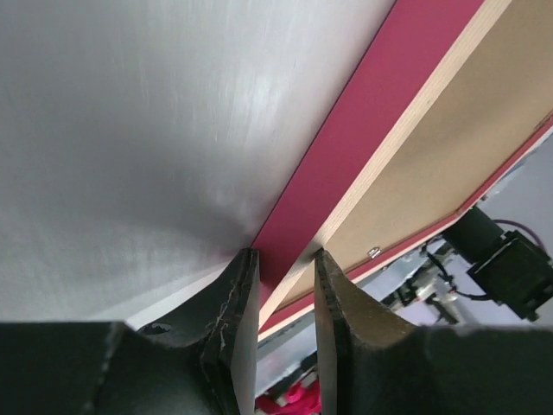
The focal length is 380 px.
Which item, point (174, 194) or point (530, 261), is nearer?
point (174, 194)

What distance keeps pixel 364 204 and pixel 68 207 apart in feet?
0.428

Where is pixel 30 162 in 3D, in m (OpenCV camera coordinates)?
(-0.041, -0.007, 0.064)

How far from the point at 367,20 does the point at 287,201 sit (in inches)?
2.54

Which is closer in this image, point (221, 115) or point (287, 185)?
point (221, 115)

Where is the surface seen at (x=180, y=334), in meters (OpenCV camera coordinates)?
(-0.017, 0.023, 0.068)

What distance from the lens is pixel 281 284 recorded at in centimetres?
15.2

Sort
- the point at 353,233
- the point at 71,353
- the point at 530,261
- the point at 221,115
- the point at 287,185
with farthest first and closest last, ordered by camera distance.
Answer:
the point at 530,261 > the point at 353,233 > the point at 287,185 > the point at 221,115 > the point at 71,353

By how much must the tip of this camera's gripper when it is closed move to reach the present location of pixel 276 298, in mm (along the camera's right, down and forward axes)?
(-5, 20, 13)

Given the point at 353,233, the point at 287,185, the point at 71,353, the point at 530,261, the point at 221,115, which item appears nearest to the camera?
the point at 71,353

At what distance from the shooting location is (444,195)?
29.2cm

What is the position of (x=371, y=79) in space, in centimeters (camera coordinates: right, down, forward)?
(2.7, -3.6, 10.4)

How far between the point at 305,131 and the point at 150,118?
0.053 m

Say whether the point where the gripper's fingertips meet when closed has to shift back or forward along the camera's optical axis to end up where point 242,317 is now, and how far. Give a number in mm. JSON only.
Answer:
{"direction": "back", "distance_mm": 62}

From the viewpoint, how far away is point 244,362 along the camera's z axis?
9.5 centimetres

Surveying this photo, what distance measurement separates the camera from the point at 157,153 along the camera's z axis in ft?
0.267

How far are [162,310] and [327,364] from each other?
0.080 metres

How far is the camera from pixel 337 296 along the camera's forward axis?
0.308ft

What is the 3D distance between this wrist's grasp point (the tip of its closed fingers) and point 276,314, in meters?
0.067

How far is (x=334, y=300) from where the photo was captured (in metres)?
0.092

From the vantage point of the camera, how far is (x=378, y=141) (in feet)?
0.358

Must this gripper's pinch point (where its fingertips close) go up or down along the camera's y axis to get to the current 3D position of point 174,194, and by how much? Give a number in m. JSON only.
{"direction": "up", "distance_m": 0.023}

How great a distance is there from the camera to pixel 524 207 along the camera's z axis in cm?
73.9

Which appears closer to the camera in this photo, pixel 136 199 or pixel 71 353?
pixel 71 353

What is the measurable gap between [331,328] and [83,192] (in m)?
0.060

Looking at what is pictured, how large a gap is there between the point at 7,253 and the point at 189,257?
0.058 meters

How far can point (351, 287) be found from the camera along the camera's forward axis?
0.327 ft
